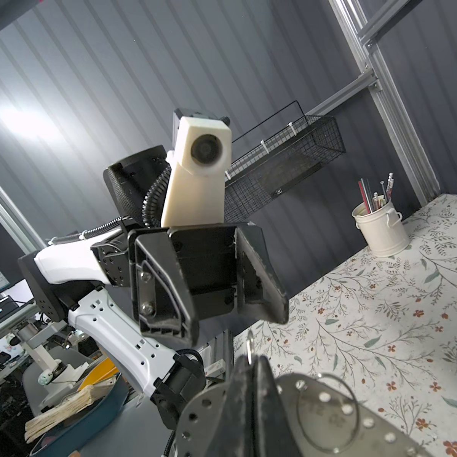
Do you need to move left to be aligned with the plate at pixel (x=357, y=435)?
no
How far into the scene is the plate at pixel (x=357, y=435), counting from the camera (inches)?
I'd estimate 3.5 inches.
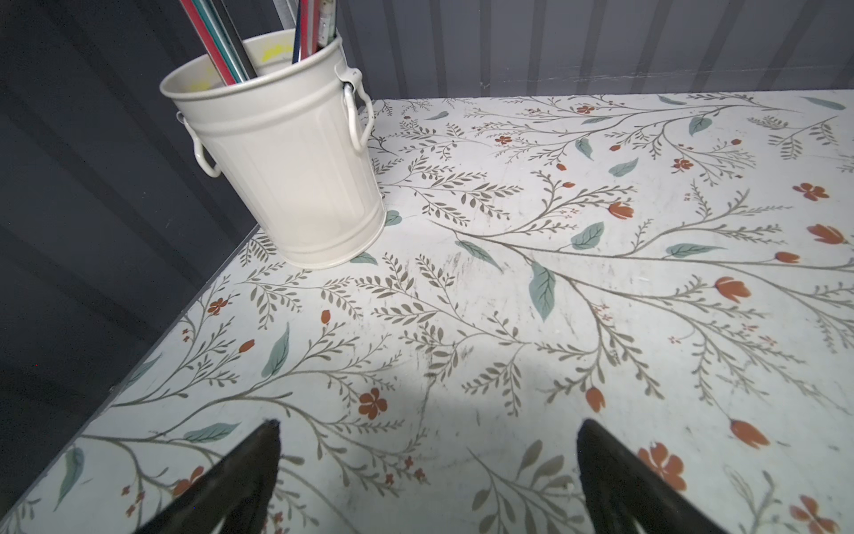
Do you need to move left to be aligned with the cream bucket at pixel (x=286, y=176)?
yes
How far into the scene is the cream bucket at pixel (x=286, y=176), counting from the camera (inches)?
I'd estimate 6.7 inches.
